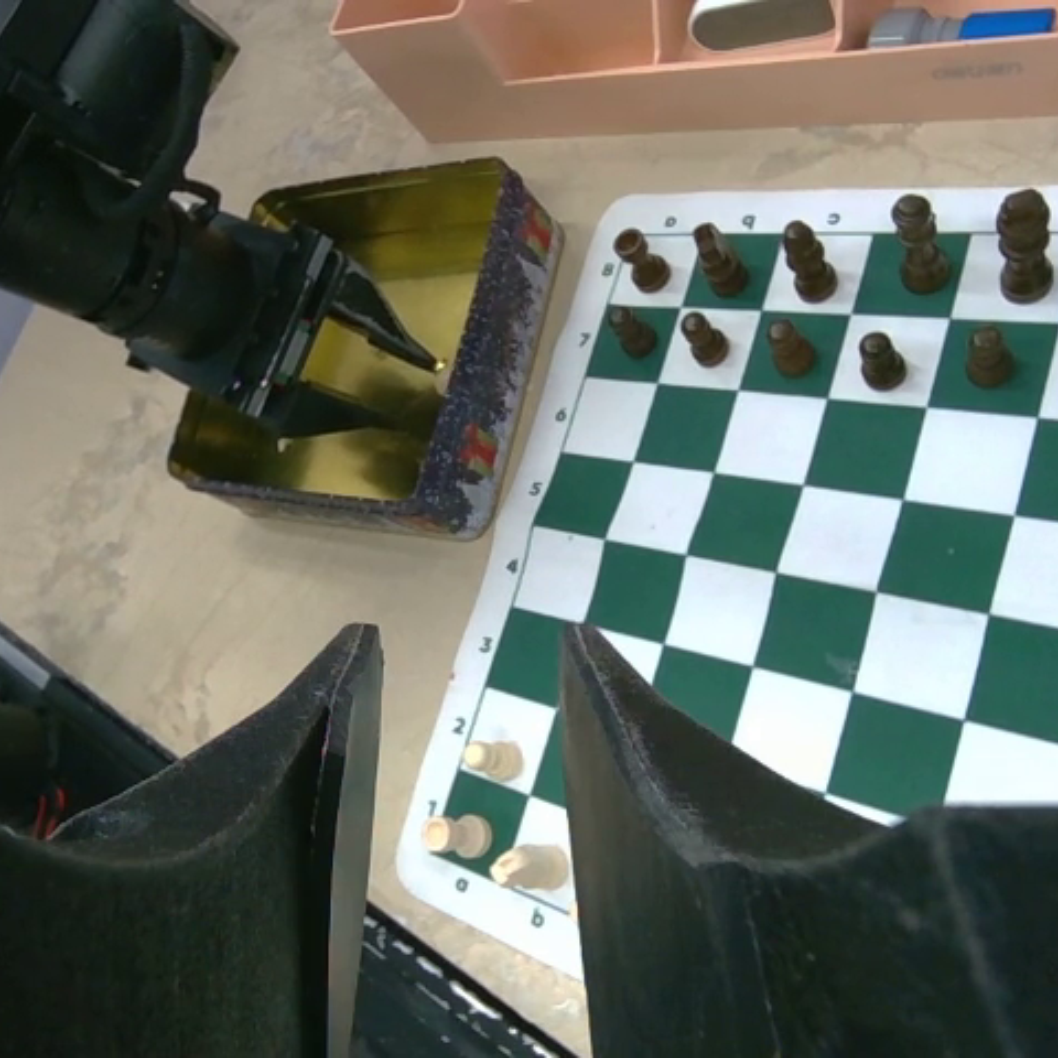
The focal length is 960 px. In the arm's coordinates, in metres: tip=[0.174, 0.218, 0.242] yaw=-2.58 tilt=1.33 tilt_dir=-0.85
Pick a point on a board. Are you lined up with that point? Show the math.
Board: pixel (1021, 594)
Where the gripper would land if it went straight down: (821, 802)
Gap right in the image ≈ 0.074 m
Gap up in the image ≈ 0.063 m
Image right, in the arm's axes = (cos(yaw), sin(yaw)) = (cos(-2.58), sin(-2.58)) = (-0.846, -0.533)
Image up, in the arm's axes = (-sin(yaw), cos(yaw)) = (0.533, -0.846)
Move = gap right * image right + gap up * image up = 0.074 * (-0.846, -0.533) + 0.063 * (0.533, -0.846) = (-0.029, -0.093) m
New position = tip + move = (0.174, 0.218) + (-0.029, -0.093) = (0.145, 0.125) m
Distance to move = sqrt((-0.029)^2 + (-0.093)^2) = 0.097 m
Lined up (within 0.02 m)? 0.097 >= 0.02, so no
